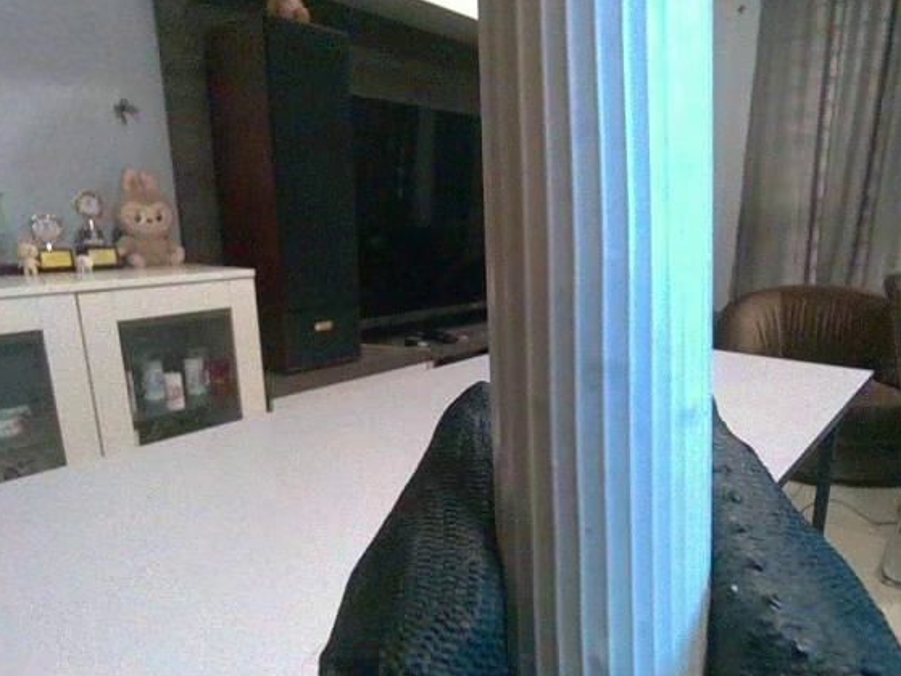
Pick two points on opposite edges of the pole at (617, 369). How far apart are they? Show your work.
Physical span ≈ 2.1 cm
Opposite edges: (490, 369), (710, 369)
Span in the image = 710 − 490 = 220 px
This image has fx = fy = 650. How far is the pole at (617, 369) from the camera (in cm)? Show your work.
Depth = focal length × physical span / span in the image = 650 × 2.1 / 220 = 6.2 cm
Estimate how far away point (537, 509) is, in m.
0.061
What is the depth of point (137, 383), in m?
1.271
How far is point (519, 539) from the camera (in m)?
0.063
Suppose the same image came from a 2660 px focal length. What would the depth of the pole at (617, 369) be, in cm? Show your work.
Depth = focal length × physical span / span in the image = 2660 × 2.1 / 220 = 25.4 cm
